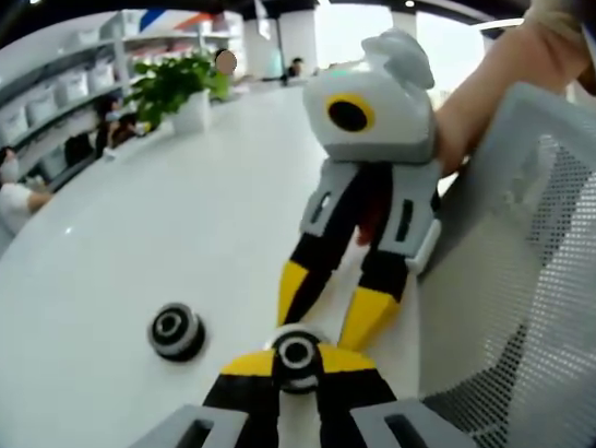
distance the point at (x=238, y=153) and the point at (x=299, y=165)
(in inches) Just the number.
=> 5.8
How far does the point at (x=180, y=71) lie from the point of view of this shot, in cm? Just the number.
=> 51.7
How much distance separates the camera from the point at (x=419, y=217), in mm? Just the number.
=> 116
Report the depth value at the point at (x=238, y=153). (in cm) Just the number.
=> 42.7
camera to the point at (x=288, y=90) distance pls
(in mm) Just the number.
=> 1376
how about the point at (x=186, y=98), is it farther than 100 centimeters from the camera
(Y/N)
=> N
